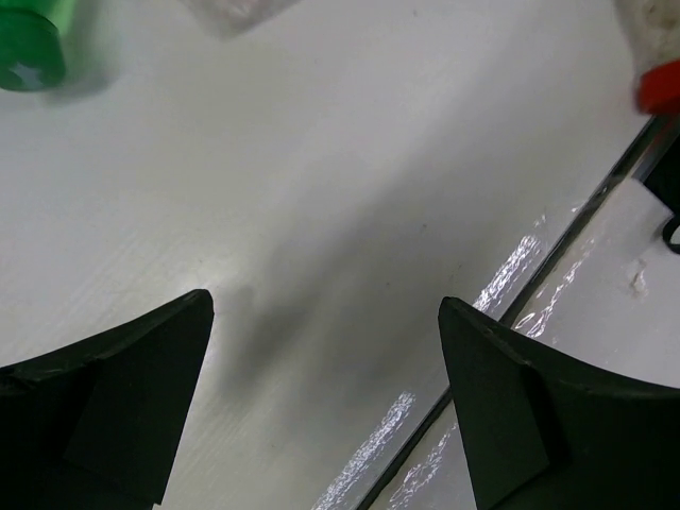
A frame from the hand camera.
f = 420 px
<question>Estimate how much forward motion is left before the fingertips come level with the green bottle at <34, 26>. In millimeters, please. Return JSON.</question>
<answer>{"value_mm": 92}</answer>
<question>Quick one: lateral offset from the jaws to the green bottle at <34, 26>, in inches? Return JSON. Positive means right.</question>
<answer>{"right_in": -4.6}</answer>
